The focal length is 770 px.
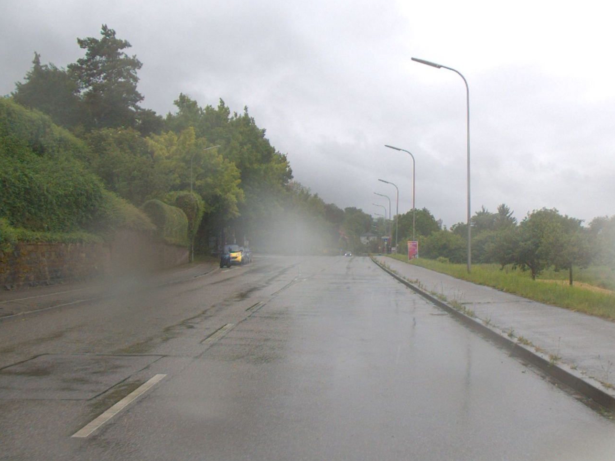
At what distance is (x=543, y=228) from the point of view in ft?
232

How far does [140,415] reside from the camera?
687 cm

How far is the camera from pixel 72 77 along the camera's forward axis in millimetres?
76938

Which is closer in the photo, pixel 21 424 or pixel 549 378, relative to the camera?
pixel 21 424

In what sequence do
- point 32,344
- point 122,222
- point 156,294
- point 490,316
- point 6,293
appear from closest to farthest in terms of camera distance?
point 32,344 → point 490,316 → point 6,293 → point 156,294 → point 122,222

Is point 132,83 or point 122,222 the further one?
point 132,83

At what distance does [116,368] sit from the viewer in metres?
9.61

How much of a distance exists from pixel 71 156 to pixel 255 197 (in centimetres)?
4124

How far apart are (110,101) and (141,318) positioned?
5998 cm

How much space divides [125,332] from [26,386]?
5.08 meters

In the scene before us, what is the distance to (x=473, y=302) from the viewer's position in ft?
61.7

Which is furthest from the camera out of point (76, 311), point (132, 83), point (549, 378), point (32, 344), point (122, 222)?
point (132, 83)

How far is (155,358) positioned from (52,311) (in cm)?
785

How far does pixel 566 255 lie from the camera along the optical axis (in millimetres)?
59396

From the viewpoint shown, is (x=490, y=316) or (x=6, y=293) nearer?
(x=490, y=316)

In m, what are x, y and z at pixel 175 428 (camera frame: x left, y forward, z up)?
(1.09, 6.44, -1.56)

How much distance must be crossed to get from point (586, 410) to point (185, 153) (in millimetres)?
57723

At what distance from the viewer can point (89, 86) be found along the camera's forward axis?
72.1m

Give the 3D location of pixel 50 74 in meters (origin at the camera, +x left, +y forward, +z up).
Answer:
(22.08, 68.21, 12.76)

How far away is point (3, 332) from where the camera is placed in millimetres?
13228

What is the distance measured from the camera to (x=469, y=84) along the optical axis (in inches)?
1276

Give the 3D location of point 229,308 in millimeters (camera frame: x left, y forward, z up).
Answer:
(1837, 18362, -1764)

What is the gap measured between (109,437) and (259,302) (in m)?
13.6
